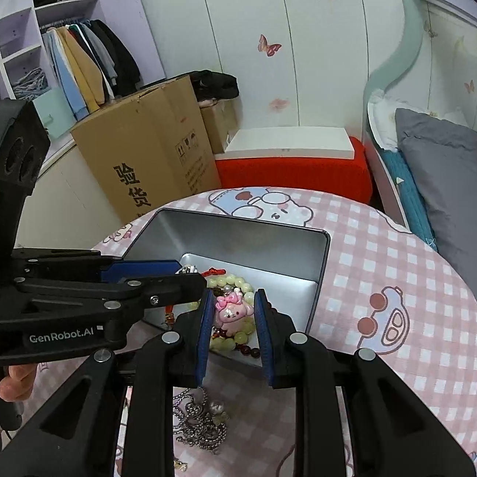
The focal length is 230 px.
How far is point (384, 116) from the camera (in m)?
0.790
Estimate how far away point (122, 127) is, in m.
0.619
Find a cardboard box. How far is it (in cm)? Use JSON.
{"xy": [146, 146], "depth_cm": 67.0}
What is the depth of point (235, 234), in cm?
17.7
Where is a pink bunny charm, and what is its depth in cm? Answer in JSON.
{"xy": [232, 308], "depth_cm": 17.0}
